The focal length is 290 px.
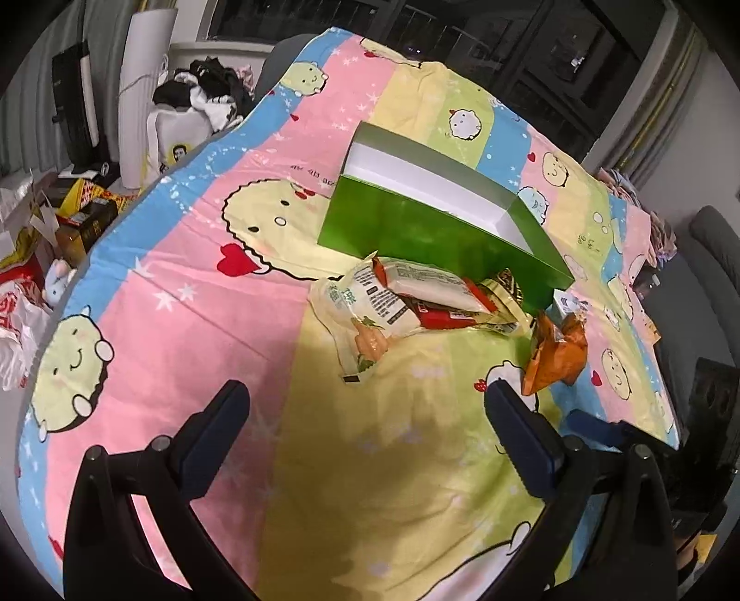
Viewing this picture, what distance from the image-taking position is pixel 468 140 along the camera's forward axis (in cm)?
49.2

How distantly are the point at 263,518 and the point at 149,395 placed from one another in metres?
0.085

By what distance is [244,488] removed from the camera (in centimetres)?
10.6

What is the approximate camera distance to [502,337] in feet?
0.859

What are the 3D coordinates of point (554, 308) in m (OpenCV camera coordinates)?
(0.205, 0.007, 0.268)

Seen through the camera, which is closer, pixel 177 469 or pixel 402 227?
pixel 177 469

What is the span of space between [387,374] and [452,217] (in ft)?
0.426

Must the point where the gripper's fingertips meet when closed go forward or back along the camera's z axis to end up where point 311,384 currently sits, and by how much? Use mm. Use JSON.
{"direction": "forward", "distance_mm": 32}

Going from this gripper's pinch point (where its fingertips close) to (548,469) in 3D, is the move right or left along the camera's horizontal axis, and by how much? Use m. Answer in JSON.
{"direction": "right", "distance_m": 0.049}

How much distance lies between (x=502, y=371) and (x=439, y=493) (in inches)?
5.20

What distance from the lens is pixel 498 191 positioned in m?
0.383

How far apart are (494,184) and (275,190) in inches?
12.34

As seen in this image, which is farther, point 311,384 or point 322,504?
point 311,384

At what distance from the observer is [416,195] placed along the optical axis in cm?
38.3

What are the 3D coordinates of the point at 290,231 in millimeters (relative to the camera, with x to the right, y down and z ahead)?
(-68, -60, 230)

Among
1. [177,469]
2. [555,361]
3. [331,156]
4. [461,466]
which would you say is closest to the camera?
[177,469]

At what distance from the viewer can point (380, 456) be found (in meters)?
0.147

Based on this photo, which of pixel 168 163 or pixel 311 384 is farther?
pixel 168 163

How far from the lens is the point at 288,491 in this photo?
0.114 metres

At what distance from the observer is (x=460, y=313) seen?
8.46 inches

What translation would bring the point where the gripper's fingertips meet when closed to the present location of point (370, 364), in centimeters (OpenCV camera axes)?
(0.0, 0.4, 4.2)

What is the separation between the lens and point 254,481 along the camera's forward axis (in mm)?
110

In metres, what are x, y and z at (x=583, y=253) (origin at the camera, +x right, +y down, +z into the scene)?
(0.568, -0.130, 0.593)

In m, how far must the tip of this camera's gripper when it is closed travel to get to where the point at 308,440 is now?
0.053

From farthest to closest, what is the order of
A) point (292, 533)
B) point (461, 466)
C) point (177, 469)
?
point (461, 466) > point (292, 533) > point (177, 469)

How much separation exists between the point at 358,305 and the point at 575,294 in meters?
0.434

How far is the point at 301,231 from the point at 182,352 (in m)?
0.145
